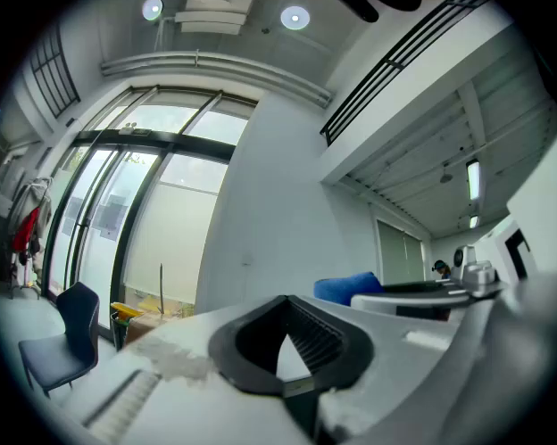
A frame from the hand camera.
point x=178, y=275 camera distance: 1.08 m.
point x=203, y=229 vs point x=353, y=252 nearer: Point x=203, y=229.
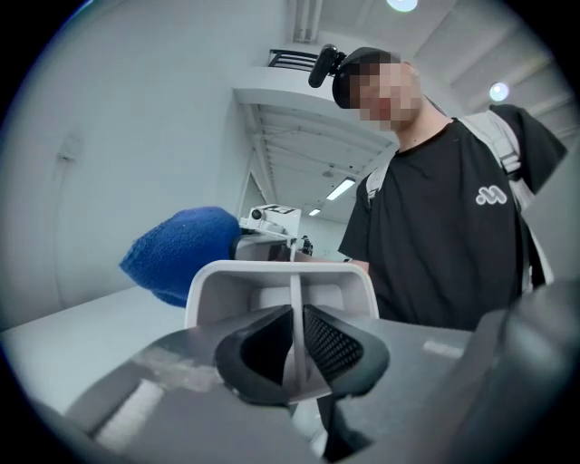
point x=311, y=152 camera distance: 2.02 m.
point x=341, y=172 vs point x=357, y=157 nearer: Point x=357, y=157.
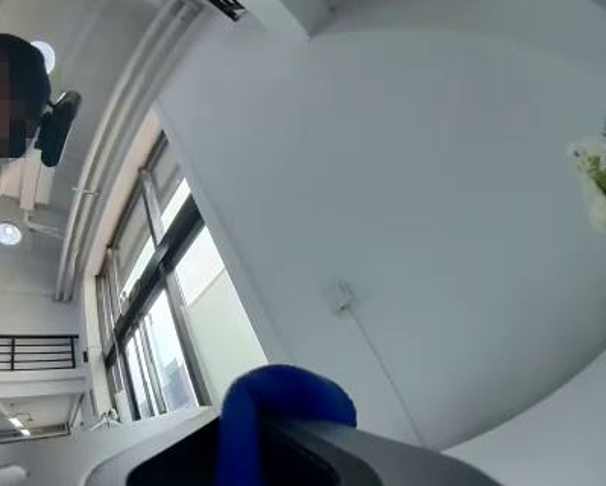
point x=334, y=192 camera distance: 0.86 m.
point x=234, y=234 vs point x=107, y=351 nearer: Point x=234, y=234.
